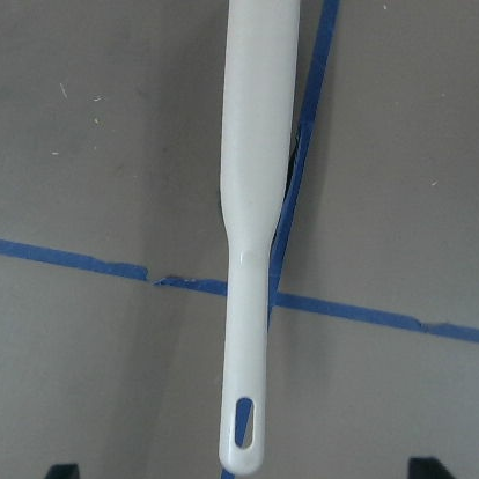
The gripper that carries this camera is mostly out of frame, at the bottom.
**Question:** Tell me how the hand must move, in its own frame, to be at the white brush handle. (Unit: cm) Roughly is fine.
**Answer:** 2cm right, 18cm up and 15cm forward

